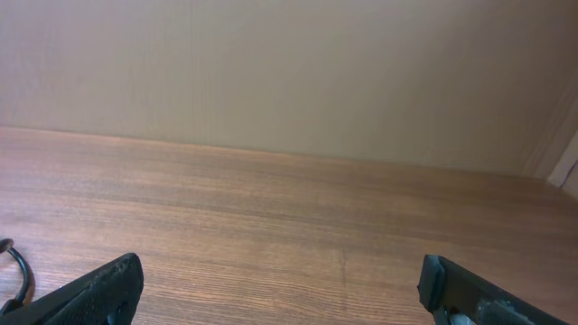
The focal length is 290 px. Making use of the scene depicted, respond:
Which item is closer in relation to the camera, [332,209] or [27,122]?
[332,209]

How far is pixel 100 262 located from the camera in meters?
0.324

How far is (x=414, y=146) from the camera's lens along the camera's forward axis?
62.0 centimetres

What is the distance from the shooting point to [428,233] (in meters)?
0.421

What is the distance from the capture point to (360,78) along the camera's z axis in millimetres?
567

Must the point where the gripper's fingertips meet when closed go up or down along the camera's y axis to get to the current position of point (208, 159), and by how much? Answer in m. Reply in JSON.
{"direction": "up", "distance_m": 0.040}

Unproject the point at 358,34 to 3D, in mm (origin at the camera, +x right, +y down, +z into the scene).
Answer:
(134, -233, 534)

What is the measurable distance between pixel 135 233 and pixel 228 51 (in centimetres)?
36.5

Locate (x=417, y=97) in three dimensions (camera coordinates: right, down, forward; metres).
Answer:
(0.261, -0.127, 0.577)

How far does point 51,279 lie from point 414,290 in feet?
1.270

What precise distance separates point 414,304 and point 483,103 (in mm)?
455

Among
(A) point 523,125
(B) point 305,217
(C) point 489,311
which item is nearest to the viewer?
(C) point 489,311

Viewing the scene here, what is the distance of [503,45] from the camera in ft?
1.730

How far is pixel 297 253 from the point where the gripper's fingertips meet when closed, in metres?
0.280

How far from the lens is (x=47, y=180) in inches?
18.30

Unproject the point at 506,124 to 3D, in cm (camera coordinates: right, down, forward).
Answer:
(44.7, -7.7, 58.8)

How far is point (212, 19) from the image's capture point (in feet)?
1.762

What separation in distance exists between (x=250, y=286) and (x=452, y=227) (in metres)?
0.318

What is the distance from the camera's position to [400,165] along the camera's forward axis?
0.628m

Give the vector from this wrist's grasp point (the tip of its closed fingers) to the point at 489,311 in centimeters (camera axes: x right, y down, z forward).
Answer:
(4.7, -0.1, -2.9)

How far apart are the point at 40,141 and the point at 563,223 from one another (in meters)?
0.974

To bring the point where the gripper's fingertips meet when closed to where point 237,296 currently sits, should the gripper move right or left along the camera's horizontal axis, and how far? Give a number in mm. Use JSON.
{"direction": "left", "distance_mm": 50}

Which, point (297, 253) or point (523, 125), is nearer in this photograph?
point (297, 253)

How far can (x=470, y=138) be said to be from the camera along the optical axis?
1.987 feet

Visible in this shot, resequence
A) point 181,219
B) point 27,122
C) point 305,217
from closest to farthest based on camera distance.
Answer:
point 181,219, point 305,217, point 27,122

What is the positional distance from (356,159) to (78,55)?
0.607 m
